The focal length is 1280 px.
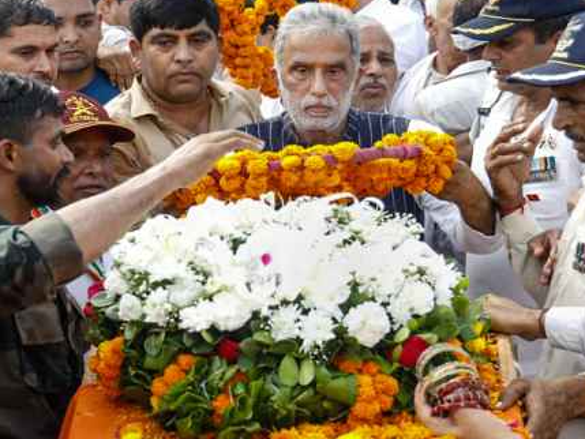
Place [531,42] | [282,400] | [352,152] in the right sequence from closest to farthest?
[282,400]
[352,152]
[531,42]

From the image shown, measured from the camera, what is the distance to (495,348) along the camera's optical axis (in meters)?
4.03

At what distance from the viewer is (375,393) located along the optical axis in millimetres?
3431

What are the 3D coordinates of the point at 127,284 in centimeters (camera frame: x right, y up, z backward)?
(-46, -18, -361)

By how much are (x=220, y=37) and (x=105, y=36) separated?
2.12 m

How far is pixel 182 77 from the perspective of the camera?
523 centimetres

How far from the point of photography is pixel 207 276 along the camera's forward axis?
359 cm

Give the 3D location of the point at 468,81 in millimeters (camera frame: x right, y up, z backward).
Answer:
(855, 672, -6175)

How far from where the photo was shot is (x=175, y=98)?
5.27 metres

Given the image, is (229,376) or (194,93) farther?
(194,93)

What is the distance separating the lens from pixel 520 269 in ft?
14.4

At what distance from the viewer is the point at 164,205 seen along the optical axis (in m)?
4.53

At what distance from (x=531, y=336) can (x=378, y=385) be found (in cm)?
66

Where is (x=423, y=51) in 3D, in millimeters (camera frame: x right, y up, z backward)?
(818, 1051, -7926)

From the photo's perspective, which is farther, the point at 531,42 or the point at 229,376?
the point at 531,42

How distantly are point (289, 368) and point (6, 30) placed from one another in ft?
8.43

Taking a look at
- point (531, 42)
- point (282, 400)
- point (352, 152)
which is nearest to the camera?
point (282, 400)

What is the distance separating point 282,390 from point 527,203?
160 cm

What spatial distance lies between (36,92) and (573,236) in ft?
5.54

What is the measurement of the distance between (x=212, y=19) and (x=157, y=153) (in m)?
0.67

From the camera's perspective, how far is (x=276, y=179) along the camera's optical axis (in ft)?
13.9

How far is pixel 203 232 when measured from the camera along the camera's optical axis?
3.70 metres

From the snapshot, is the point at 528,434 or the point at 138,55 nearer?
the point at 528,434
